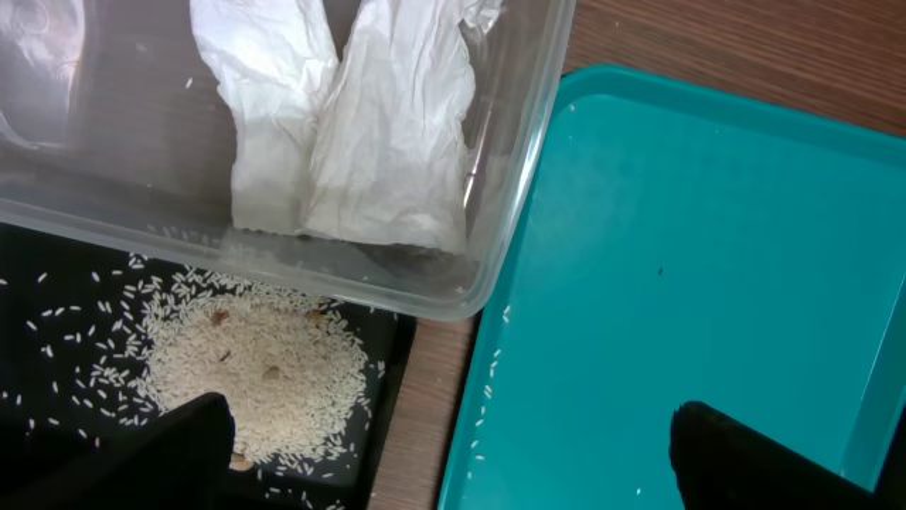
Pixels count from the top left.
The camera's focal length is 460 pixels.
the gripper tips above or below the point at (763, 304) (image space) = below
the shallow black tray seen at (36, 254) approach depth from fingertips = 18 centimeters
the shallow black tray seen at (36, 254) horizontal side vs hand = left
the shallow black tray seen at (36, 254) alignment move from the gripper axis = left: 25 centimeters; down: 5 centimeters
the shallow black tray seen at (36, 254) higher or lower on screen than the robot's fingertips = higher
